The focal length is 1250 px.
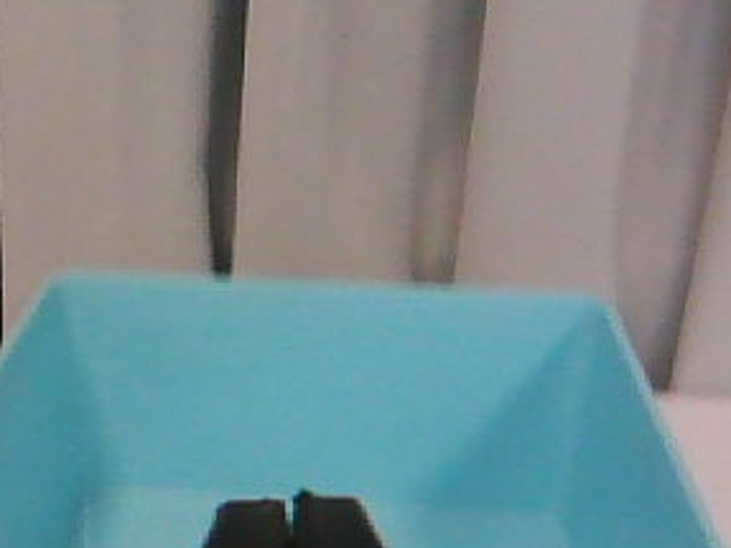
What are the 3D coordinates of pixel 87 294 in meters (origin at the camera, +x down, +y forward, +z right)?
(0.009, 0.534, -0.120)

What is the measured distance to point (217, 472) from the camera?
565mm

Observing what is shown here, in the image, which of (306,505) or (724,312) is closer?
(306,505)

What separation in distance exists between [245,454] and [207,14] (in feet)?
0.725

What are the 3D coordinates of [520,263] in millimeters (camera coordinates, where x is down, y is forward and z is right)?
(-5, 669, 82)

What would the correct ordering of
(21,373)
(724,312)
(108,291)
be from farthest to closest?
(724,312) > (108,291) > (21,373)

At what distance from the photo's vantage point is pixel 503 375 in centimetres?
55.3

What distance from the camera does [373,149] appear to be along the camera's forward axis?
25.73 inches

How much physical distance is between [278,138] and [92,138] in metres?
0.095

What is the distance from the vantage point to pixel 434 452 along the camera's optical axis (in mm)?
564

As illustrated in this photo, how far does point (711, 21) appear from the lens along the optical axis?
0.638 meters

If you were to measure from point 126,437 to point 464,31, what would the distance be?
0.269m

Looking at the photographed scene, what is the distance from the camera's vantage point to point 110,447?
55.9cm

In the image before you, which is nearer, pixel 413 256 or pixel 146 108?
pixel 146 108

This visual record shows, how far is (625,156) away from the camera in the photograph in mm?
641

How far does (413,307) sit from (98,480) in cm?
16.4

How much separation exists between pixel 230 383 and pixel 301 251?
0.431ft

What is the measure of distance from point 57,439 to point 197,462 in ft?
0.229

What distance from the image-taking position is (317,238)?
66.2cm

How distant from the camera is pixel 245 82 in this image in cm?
62.9

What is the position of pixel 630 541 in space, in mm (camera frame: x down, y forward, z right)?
(98, 467, 96)

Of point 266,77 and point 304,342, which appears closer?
point 304,342

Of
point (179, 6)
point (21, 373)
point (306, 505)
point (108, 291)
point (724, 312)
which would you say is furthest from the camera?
point (724, 312)
